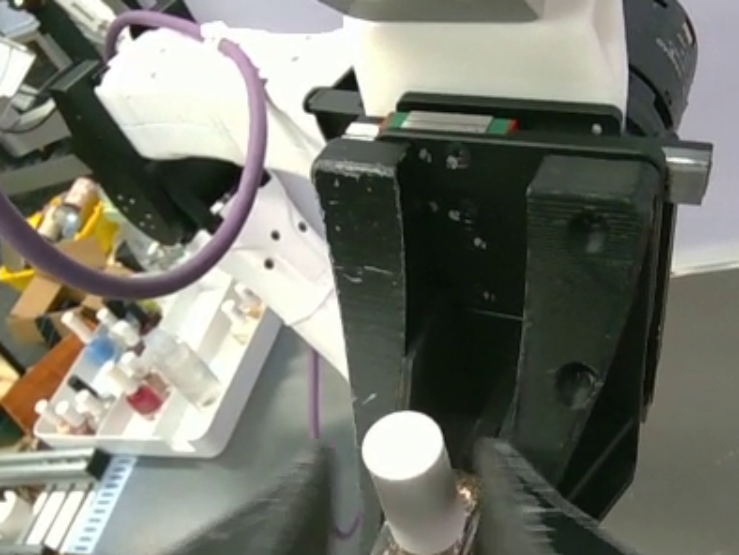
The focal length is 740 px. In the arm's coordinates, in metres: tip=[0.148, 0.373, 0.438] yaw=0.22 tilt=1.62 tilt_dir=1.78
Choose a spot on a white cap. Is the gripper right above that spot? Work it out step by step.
White cap: pixel (407, 462)
Spot straight below the gripper: (407, 454)
Gap right in the image ≈ 0.004 m
Gap up in the image ≈ -0.009 m
Image right, in the arm's axes = (cos(yaw), sin(yaw)) = (cos(0.22), sin(0.22)) = (0.976, 0.218)
Image up, in the arm's axes = (-sin(yaw), cos(yaw)) = (-0.218, 0.976)
Move = gap right · image right + gap up · image up = 0.004 · (0.976, 0.218) + (-0.009) · (-0.218, 0.976) = (0.006, -0.008) m
New position = tip + move = (0.148, 0.373) + (0.006, -0.008) = (0.154, 0.365) m
Distance to move = √(0.006² + (-0.008)²) = 0.010 m
Lined up (within 0.02 m)? 0.010 < 0.02, so yes
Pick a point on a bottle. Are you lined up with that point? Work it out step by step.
Bottle: pixel (422, 554)
Spot straight below the gripper: (407, 454)
Gap right in the image ≈ -0.004 m
Gap up in the image ≈ -0.011 m
Image right, in the arm's axes = (cos(yaw), sin(yaw)) = (cos(0.22), sin(0.22)) = (0.976, 0.218)
Image up, in the arm's axes = (-sin(yaw), cos(yaw)) = (-0.218, 0.976)
Move = gap right · image right + gap up · image up = -0.004 · (0.976, 0.218) + (-0.011) · (-0.218, 0.976) = (-0.002, -0.012) m
New position = tip + move = (0.148, 0.373) + (-0.002, -0.012) = (0.146, 0.361) m
Distance to move = √((-0.002)² + (-0.012)²) = 0.012 m
Lined up (within 0.02 m)? 0.012 < 0.02, so yes
